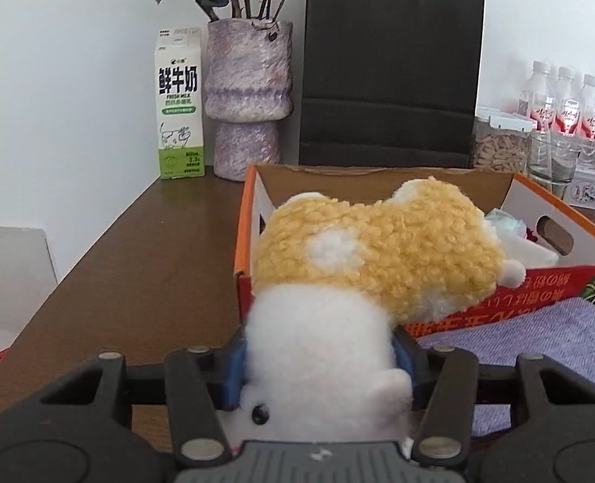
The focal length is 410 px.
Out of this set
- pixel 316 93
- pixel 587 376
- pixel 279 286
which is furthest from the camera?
pixel 316 93

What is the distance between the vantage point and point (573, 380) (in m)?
0.07

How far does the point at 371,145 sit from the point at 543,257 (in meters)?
0.34

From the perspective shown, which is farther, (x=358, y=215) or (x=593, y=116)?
(x=593, y=116)

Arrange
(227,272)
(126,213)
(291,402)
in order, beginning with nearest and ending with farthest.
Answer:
(291,402)
(227,272)
(126,213)

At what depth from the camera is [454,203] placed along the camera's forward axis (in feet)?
0.48

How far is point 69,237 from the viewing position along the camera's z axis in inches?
30.77

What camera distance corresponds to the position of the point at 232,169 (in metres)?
0.59

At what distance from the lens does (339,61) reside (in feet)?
1.69

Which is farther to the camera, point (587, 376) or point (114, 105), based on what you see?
point (114, 105)

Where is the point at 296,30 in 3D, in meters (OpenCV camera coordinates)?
(-0.005, -0.327, 0.571)

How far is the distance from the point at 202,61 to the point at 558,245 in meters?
0.54

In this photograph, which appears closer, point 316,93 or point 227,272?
point 227,272

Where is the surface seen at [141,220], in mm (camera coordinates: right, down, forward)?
(-191, -25, 472)

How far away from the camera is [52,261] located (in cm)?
81.4

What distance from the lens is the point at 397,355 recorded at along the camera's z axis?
116mm

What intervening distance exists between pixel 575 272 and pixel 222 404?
272 mm

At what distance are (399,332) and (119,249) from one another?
0.36 metres

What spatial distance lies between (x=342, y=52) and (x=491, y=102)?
0.30m

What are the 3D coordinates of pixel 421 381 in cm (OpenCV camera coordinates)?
(3.1, 3.6, 9.5)

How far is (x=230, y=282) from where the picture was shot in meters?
0.36

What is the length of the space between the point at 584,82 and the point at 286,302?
753mm

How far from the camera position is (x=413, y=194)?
150 millimetres
